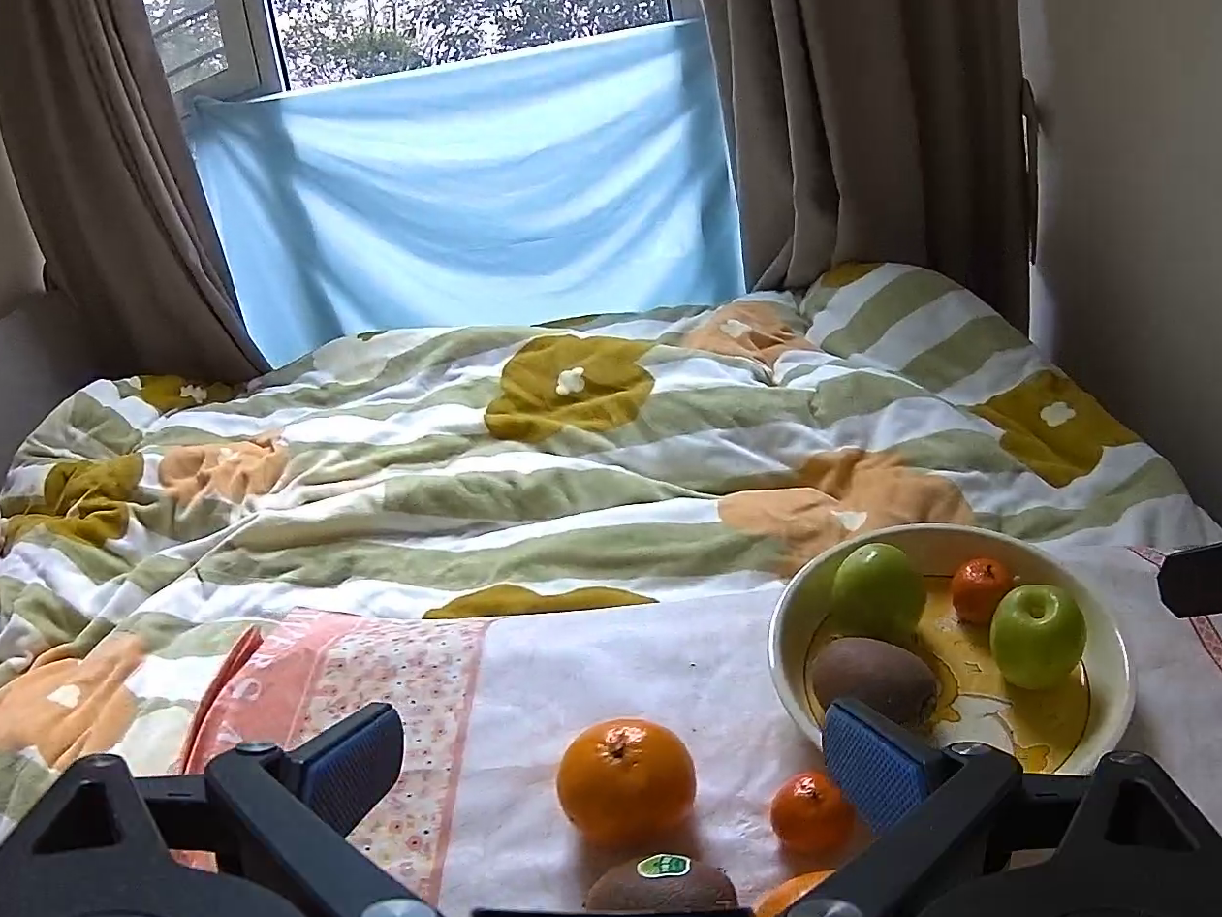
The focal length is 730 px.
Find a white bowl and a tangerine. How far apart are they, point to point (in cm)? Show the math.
White bowl: pixel (938, 550), depth ~ 41.1 cm
Tangerine: pixel (625, 777), depth ~ 29.7 cm
Gap across the image ~ 21.6 cm
Depth gap = 41.1 - 29.7 = 11.4 cm
Total distance = sqrt(gap across the image**2 + depth gap**2) = sqrt(21.6**2 + 11.4**2) = 24.4 cm
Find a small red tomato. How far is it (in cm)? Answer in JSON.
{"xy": [981, 584], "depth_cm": 36.8}
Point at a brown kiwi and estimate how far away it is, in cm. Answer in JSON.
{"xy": [663, 882], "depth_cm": 26.1}
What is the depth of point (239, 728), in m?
0.402
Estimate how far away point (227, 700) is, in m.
0.414
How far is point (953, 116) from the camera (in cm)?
109.0
